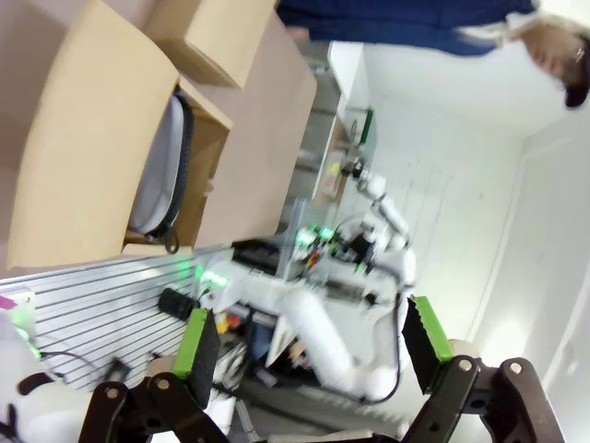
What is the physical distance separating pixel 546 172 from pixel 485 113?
0.943m

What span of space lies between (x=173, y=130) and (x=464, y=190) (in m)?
3.668

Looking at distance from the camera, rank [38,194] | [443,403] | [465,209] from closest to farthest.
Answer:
1. [443,403]
2. [38,194]
3. [465,209]

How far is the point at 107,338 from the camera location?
2.261 feet

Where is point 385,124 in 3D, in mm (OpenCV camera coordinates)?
(1056, -1190, 3679)

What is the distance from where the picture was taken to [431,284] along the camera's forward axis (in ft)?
11.532

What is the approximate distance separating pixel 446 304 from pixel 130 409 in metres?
3.890

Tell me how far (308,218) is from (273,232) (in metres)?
1.070

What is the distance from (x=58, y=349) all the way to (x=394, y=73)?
348.1 centimetres

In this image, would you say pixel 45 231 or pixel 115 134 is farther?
pixel 115 134

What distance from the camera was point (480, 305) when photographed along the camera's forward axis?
3.280 meters

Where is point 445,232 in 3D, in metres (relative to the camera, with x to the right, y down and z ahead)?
(1.684, 0.062, 3.489)

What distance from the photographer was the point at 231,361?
1259mm

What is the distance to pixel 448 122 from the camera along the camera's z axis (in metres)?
3.478

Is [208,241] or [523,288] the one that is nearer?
[208,241]

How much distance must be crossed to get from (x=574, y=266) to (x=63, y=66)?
281.1 centimetres

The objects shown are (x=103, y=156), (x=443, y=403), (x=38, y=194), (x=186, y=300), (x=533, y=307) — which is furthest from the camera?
(x=533, y=307)

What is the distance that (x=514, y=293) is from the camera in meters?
2.640

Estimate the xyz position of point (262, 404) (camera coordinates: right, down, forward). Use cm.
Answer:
(-7.1, 38.6, 65.4)

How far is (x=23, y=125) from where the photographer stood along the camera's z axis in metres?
0.268

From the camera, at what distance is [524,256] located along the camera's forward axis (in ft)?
8.835

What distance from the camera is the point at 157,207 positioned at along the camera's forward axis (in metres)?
0.443

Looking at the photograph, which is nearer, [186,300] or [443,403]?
[443,403]
